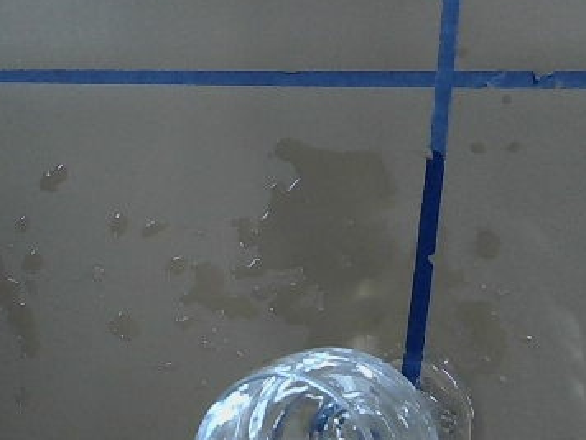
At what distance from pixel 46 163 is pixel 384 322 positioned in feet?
0.87

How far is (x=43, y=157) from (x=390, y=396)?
34.9 centimetres

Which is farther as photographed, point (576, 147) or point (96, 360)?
point (96, 360)

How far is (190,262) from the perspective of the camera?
1.568ft

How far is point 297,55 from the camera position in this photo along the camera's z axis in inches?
18.67

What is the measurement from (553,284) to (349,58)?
17.6cm

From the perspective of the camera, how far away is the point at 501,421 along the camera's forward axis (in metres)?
0.40

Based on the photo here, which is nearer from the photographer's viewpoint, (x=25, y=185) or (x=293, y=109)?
(x=293, y=109)

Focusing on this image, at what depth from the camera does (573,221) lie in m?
0.40

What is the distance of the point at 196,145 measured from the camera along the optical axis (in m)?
0.49

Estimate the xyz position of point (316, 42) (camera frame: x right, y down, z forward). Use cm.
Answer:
(1.5, -11.0, 47.1)

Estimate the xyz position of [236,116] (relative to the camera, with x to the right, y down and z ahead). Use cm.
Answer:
(-3.6, -6.6, 48.3)

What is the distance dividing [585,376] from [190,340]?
0.23m

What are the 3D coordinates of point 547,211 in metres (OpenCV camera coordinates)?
(0.135, -0.004, 0.409)

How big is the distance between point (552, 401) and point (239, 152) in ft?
0.75

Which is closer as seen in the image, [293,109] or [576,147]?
[576,147]

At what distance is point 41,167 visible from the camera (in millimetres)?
532

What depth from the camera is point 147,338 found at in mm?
480

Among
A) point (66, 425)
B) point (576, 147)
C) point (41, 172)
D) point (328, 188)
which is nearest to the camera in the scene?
point (576, 147)

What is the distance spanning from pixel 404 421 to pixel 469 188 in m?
0.18

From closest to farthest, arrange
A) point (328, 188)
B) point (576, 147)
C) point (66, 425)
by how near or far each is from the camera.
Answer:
point (576, 147)
point (328, 188)
point (66, 425)

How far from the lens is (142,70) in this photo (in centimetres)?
51.3

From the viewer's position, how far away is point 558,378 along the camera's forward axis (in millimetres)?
394
